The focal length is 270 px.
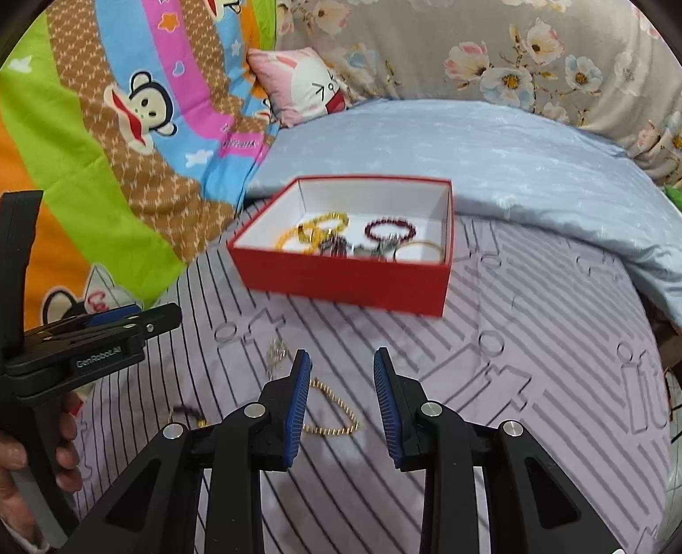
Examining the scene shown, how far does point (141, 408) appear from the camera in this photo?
8.26 inches

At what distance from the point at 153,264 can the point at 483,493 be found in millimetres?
482

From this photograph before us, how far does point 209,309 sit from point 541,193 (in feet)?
1.707

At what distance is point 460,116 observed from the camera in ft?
2.481

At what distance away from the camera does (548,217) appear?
0.309 m

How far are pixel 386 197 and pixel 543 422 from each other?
0.335 meters

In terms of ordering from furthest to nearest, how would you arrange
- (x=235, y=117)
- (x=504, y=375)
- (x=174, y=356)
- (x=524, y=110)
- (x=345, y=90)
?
(x=345, y=90)
(x=524, y=110)
(x=235, y=117)
(x=174, y=356)
(x=504, y=375)

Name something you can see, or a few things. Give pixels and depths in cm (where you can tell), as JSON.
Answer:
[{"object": "red box", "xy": [348, 281], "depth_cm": 25.3}, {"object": "thin silver chain", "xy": [278, 352]}, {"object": "gold chain bracelet", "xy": [340, 421]}, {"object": "pink cushion", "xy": [304, 86], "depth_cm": 79.3}, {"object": "light blue pillow", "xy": [495, 157], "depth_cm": 46.2}]

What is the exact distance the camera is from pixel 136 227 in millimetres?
347

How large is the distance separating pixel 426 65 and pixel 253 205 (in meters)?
0.889

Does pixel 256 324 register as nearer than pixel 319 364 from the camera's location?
No

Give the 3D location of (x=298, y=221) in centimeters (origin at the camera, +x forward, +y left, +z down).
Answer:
(42.2, 6.7, -8.7)

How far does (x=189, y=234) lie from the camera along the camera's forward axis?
461mm

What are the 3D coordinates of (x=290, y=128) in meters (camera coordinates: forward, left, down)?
(0.809, 0.165, -0.494)

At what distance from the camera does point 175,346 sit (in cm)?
26.7

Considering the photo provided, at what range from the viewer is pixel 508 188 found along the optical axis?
0.357 meters

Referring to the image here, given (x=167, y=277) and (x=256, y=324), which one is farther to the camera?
(x=167, y=277)

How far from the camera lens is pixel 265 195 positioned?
48.8 cm
